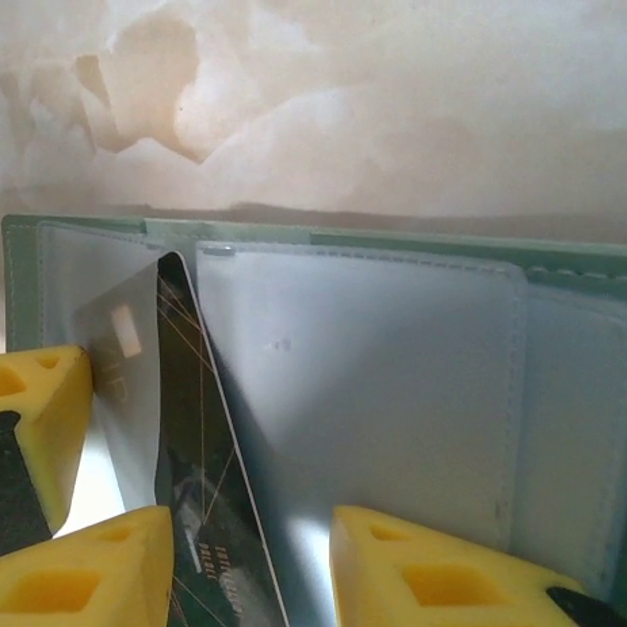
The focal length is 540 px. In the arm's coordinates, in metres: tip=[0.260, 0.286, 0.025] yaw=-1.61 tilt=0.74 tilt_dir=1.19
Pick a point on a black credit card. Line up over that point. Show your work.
Black credit card: pixel (201, 530)
Going straight down, the gripper lands at: (294, 502)
Gap right in the image: about -0.022 m
Gap up in the image: about -0.015 m
Image right, in the arm's axes = (cos(yaw), sin(yaw)) = (cos(-1.61), sin(-1.61)) = (-0.039, -0.999)
Image up, in the arm's axes = (-sin(yaw), cos(yaw)) = (0.999, -0.039)
Move = gap right * image right + gap up * image up = -0.022 * (-0.039, -0.999) + (-0.015) * (0.999, -0.039) = (-0.014, 0.023) m
Target = tip + move = (0.260, 0.286) + (-0.014, 0.023) = (0.246, 0.309) m
Distance to move = sqrt((-0.014)^2 + 0.023^2) = 0.027 m
Lined up before moving (within 0.02 m)? 0.027 >= 0.02, so no
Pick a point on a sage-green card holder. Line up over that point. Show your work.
Sage-green card holder: pixel (573, 408)
Going straight down, the gripper lands at: (294, 502)
Gap right in the image: about 0.044 m
Gap up in the image: about 0.029 m
Image right, in the arm's axes = (cos(yaw), sin(yaw)) = (cos(-1.61), sin(-1.61)) = (-0.039, -0.999)
Image up, in the arm's axes = (-sin(yaw), cos(yaw)) = (0.999, -0.039)
Move = gap right * image right + gap up * image up = 0.044 * (-0.039, -0.999) + 0.029 * (0.999, -0.039) = (0.027, -0.045) m
Target = tip + move = (0.260, 0.286) + (0.027, -0.045) = (0.287, 0.241) m
Distance to move = sqrt(0.027^2 + (-0.045)^2) = 0.052 m
Lined up before moving (within 0.02 m)? 0.052 >= 0.02, so no
